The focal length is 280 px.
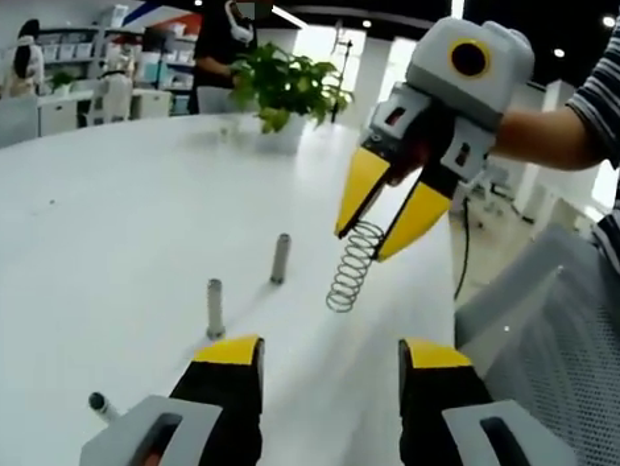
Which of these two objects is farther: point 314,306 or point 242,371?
point 314,306

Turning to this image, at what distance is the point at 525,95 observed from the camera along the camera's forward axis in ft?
11.64

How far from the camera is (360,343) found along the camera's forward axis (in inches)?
9.58

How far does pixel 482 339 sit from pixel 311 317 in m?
0.20

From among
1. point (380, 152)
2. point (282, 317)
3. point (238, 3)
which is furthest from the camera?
point (238, 3)

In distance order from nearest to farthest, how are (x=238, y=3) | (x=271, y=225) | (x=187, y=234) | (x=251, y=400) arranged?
(x=251, y=400)
(x=187, y=234)
(x=271, y=225)
(x=238, y=3)

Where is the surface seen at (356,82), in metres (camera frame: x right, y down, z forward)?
(0.826, -2.781, 4.606)

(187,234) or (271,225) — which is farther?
(271,225)

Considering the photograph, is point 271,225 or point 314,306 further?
point 271,225

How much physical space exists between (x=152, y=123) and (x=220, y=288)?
1.07 meters

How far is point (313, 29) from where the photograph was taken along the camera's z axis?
179.57 inches

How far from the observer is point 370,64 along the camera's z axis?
4408mm

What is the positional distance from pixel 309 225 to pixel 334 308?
0.600ft

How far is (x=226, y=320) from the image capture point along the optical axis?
240 mm

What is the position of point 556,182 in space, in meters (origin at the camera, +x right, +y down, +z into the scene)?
(3.576, -0.659, 2.872)

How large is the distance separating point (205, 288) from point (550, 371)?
34.0cm

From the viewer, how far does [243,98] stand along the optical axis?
30.13 inches

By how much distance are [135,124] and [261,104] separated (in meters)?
0.58

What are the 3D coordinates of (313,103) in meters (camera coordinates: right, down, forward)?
(0.004, -0.377, 0.759)

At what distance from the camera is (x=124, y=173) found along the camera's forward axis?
47.6 centimetres

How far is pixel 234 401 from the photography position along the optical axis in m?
0.07

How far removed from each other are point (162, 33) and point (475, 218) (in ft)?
16.54

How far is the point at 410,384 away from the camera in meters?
0.07
